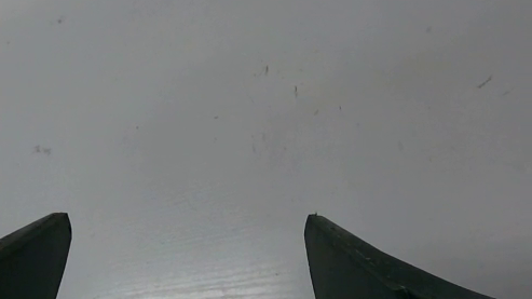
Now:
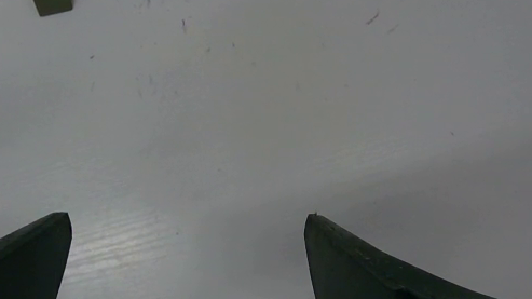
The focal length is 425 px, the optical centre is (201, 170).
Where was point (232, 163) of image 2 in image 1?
[332, 215]
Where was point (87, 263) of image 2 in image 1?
[197, 291]
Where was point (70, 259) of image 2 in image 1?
[183, 286]
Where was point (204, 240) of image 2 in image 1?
[301, 283]
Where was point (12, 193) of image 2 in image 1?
[144, 225]
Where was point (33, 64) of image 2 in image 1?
[170, 122]
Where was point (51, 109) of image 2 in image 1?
[180, 159]
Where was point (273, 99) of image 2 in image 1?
[375, 158]
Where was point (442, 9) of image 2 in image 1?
out of view
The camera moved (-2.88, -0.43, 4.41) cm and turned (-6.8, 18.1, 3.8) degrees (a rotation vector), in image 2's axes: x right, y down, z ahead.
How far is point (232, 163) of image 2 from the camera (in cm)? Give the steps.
Same point in image 1: (332, 215)
Lens distortion: small
Without the rotation = (332, 215) rotated by (6.8, -18.1, -3.8) degrees = (194, 159)
Shift in x = 194 - 232 = -38 px
Pixels from centre = 194 - 201 = -7 px
Depth = (focal length × move right - pixels from centre × move ahead) / shift = (425 × (-2.88) - (-7) × 4.41) / (-38) = (-1224 - (-30.87)) / (-38) = -1193.13 / (-38) = 31.4 cm
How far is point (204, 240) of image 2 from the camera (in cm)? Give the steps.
Same point in image 1: (301, 283)
Lens distortion: small
Without the rotation = (301, 283) rotated by (6.8, -18.1, -3.8) degrees = (169, 226)
Shift in x = 169 - 204 = -35 px
Pixels from centre = 169 - 201 = -32 px
Depth = (focal length × move right - pixels from centre × move ahead) / shift = (425 × (-2.88) - (-32) × 4.41) / (-35) = (-1224 - (-141.12)) / (-35) = -1082.88 / (-35) = 30.9 cm
